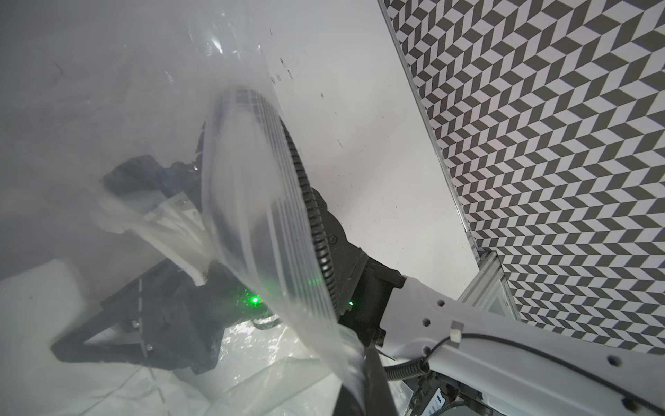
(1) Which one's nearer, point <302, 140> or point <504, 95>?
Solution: Point <302, 140>, I think.
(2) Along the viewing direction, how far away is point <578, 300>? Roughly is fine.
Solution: The depth is 53 cm.
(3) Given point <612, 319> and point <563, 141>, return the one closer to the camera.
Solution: The nearer one is point <563, 141>.
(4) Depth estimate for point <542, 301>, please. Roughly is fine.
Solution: Estimated at 60 cm.
